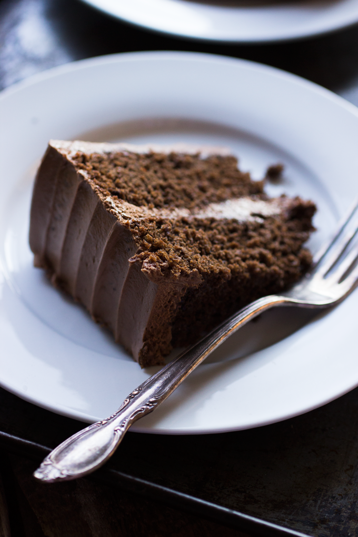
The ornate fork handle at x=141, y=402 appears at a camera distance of twenty-three centimetres.
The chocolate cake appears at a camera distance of twenty-six centimetres.
